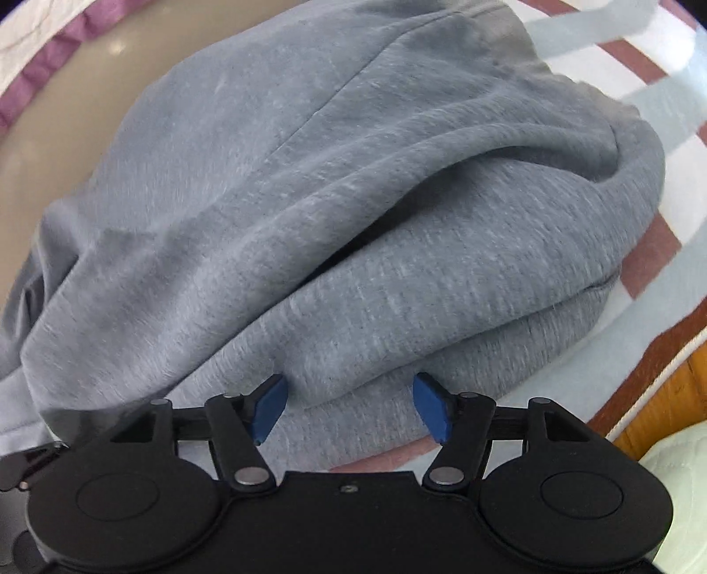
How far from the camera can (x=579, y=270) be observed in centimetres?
10.9

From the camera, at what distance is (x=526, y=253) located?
0.371 ft

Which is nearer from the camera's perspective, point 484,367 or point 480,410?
point 480,410

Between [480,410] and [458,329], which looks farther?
[458,329]

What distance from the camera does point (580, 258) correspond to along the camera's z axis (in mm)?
109

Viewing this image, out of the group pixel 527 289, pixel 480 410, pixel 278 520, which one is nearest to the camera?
pixel 278 520

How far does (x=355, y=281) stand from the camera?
12.5 cm

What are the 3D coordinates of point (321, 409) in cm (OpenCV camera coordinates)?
(-1.3, 5.1, 14.4)

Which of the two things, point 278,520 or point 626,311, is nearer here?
point 278,520

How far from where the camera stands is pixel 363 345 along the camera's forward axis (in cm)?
12.2

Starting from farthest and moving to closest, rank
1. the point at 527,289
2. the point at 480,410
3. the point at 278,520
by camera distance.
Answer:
the point at 527,289, the point at 480,410, the point at 278,520

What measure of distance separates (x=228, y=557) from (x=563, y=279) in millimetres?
135

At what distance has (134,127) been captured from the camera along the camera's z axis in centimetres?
25.8

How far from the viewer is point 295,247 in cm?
12.3

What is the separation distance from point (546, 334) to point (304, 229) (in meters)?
0.113

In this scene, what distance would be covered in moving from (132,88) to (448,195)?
0.417m

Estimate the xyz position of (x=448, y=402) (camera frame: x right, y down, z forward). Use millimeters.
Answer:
(30, 32, 92)

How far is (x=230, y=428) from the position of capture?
0.073 m

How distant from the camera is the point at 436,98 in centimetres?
14.0

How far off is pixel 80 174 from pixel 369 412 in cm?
49.1

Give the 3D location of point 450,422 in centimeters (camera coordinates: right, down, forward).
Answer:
(2.9, 3.6, 8.6)

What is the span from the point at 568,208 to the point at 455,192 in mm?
52

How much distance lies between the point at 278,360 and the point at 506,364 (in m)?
0.096
